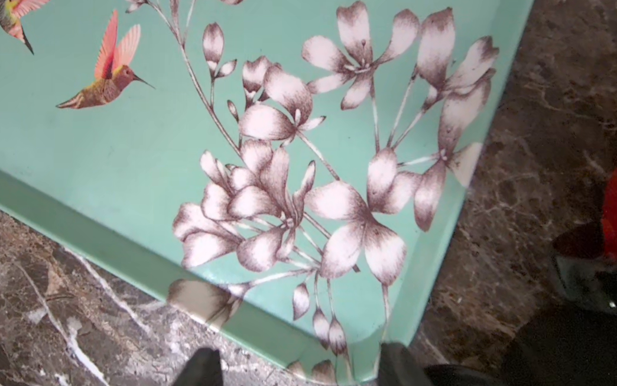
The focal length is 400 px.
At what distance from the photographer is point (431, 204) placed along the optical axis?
19.2 cm

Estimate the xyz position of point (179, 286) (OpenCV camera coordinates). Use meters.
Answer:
(-0.070, 0.046, 0.220)

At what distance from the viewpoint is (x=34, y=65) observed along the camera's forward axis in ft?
0.80

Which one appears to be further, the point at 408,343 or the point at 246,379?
the point at 246,379

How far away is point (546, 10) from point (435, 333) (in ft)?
0.50

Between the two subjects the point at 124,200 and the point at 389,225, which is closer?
the point at 389,225

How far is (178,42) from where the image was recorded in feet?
0.72

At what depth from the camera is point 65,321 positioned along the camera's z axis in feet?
0.83

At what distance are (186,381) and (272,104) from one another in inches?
5.83

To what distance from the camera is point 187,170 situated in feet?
0.73

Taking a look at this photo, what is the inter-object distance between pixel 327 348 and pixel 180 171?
118 mm

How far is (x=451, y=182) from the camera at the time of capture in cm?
18.2

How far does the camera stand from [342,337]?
20.9cm

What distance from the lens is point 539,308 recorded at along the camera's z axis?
0.19 metres

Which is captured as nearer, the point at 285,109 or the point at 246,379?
the point at 285,109

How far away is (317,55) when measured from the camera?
0.660 ft

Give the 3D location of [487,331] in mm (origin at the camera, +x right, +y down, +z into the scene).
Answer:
(83, 59, 197)

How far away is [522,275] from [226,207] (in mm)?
148

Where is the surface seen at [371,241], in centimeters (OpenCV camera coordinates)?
(3.1, 2.1, 20.2)

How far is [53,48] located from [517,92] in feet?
0.89

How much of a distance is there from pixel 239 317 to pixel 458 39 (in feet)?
0.56
